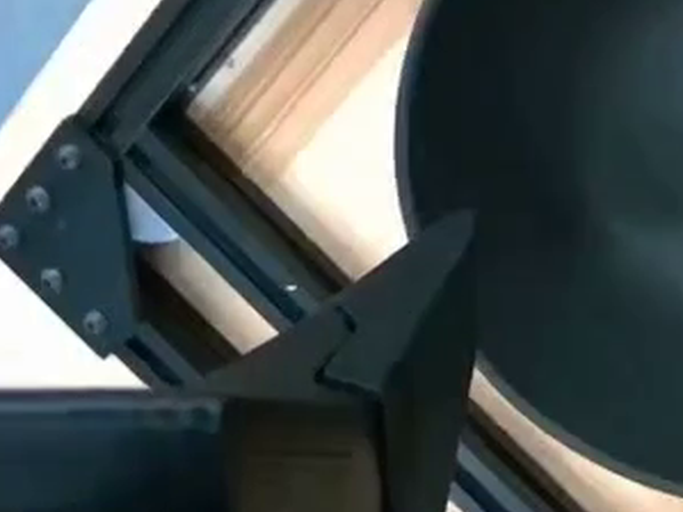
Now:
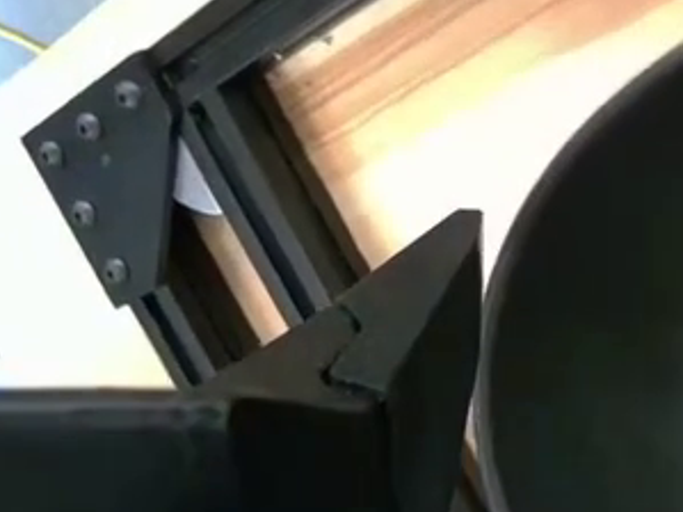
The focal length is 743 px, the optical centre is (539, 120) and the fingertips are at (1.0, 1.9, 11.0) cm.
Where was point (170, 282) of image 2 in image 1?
[149, 317]
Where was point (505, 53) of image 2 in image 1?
[377, 28]
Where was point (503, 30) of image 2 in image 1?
[370, 9]
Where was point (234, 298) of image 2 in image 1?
[201, 314]
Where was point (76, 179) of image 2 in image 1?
[37, 251]
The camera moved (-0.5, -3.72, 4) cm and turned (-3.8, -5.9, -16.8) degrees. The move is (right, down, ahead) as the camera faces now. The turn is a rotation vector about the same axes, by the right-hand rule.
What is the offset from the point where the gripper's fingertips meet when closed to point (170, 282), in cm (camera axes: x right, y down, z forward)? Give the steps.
In image 1: (149, 317)
Lens distortion: small
Without the rotation = (149, 317) rotated by (3.8, 5.9, 16.8) degrees = (214, 155)
Parallax in y = 155 − 282 = -127 px
Pixels from centre = 155 − 120 = 35 px
Depth = (focal length × move down − pixels from centre × move ahead) ÷ parallax = (743 × (-3.72) − 35 × 4) ÷ (-127) = (-2763.96 − 140) ÷ (-127) = -2903.96 ÷ (-127) = 22.9 cm
Right of the camera = (x − centre x) × depth ÷ focal length = (170 − 539) × 22.9 ÷ 743 = -11.4 cm
Down from the camera = (y − centre y) × depth ÷ focal length = (282 − 120) × 22.9 ÷ 743 = 5.0 cm
Offset = (right, down, depth) − fingertips = (-11.4, 5.0, 22.9) − (1.0, 1.9, 11.0) = (-12.4, 3.1, 11.9) cm
Would closing now pinch that exact spot? no
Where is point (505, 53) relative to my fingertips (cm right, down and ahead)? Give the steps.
In image 1: (377, 28)
Lens distortion: small
Without the rotation = (377, 28) rotated by (3.8, 5.9, 16.8) degrees = (493, -52)
Parallax in y = -52 − 53 = -105 px
Pixels from centre = -52 − 120 = -172 px
Depth = (focal length × move down − pixels from centre × move ahead) ÷ parallax = (743 × (-3.72) − (-172) × 4) ÷ (-105) = (-2763.96 − (-688)) ÷ (-105) = -2075.96 ÷ (-105) = 19.8 cm
Right of the camera = (x − centre x) × depth ÷ focal length = (505 − 539) × 19.8 ÷ 743 = -0.9 cm
Down from the camera = (y − centre y) × depth ÷ focal length = (53 − 120) × 19.8 ÷ 743 = -1.8 cm
Offset = (right, down, depth) − fingertips = (-0.9, -1.8, 19.8) − (1.0, 1.9, 11.0) = (-1.9, -3.7, 8.8) cm
Would closing now pinch that exact spot? no
